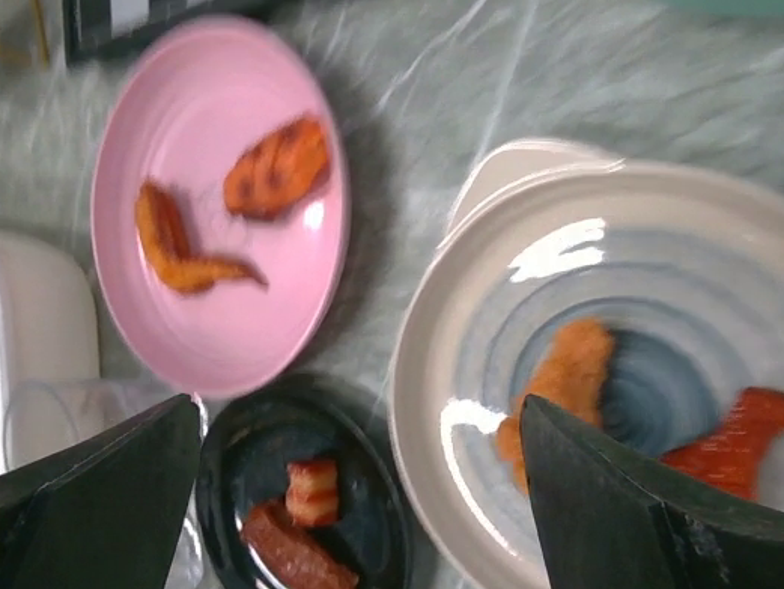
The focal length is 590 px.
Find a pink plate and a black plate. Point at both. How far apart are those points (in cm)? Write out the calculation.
Pink plate: pixel (220, 82), depth: about 32.9 cm
Black plate: pixel (297, 419), depth: about 31.3 cm
Difference across the image: about 19.1 cm
Depth difference = 32.9 - 31.3 = 1.6 cm
Distance = sqrt(difference across the image^2 + depth difference^2) = sqrt(19.1^2 + 1.6^2) = 19.2 cm
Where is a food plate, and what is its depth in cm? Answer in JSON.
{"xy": [708, 268], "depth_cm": 20.7}
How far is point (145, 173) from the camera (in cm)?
37.0
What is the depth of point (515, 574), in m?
0.254
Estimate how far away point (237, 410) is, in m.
0.329
